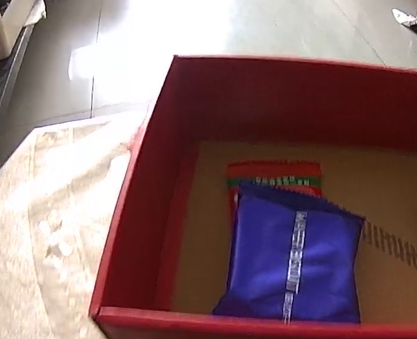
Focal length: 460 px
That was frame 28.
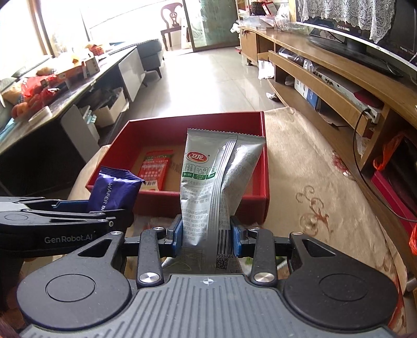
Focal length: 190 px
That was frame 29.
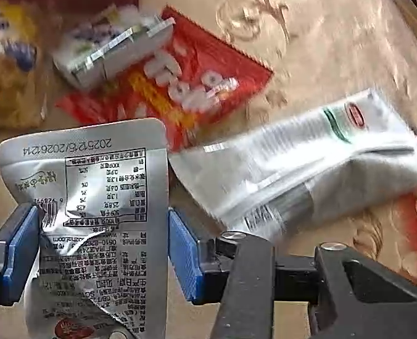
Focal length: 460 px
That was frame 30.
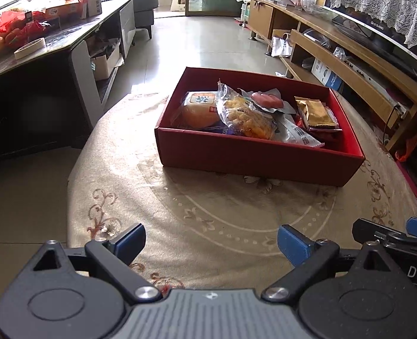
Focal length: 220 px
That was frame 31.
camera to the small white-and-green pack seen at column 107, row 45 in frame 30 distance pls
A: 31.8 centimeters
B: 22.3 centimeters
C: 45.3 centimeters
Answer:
B: 22.3 centimeters
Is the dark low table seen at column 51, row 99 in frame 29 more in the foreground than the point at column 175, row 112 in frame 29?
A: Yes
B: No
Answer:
A: Yes
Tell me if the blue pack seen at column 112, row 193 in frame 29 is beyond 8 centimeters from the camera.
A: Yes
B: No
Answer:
A: Yes
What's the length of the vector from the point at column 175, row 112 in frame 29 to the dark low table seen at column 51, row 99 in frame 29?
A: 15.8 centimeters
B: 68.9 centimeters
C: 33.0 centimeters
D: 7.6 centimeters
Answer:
B: 68.9 centimeters
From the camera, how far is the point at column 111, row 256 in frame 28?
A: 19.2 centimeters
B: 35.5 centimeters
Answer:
A: 19.2 centimeters
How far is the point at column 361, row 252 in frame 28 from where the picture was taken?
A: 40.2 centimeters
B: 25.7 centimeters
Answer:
B: 25.7 centimeters
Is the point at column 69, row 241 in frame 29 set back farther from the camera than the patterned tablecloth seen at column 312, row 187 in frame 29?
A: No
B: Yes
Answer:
A: No
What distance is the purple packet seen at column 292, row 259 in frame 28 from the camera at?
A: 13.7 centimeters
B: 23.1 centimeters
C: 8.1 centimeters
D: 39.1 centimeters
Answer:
B: 23.1 centimeters
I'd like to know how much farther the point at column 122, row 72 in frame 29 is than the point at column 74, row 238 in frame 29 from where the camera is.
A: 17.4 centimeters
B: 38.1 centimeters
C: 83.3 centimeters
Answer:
C: 83.3 centimeters
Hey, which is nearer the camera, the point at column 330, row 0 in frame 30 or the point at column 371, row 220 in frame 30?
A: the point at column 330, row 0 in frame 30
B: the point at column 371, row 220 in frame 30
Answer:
B: the point at column 371, row 220 in frame 30
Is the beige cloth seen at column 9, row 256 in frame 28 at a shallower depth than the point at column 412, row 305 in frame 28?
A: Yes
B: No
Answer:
B: No
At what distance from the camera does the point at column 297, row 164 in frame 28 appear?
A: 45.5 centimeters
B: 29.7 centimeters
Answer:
B: 29.7 centimeters
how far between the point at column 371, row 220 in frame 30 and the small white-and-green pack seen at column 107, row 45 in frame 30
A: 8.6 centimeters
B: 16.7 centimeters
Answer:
B: 16.7 centimeters
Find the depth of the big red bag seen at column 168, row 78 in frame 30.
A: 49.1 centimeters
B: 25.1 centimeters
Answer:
B: 25.1 centimeters
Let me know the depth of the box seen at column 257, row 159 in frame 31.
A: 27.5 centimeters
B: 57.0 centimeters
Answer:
A: 27.5 centimeters
